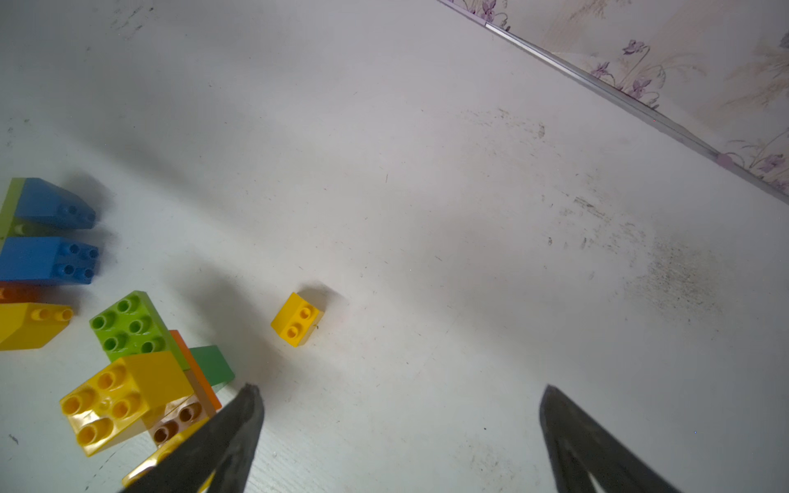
> Should the hand be moved left or right to match up with the glossy yellow block?
left
> Test item: indicate whether the single yellow brick is located left or right of the gripper.
left
> Estimate the camera's range to the glossy yellow block. Answer in millimetres.
141 mm
> Say the depth of the single yellow brick. Answer in millimetres.
225 mm
> Looking through the gripper camera, what's the vertical distance between the gripper's aim line and the glossy yellow block (millimetres)?
down by 43 mm
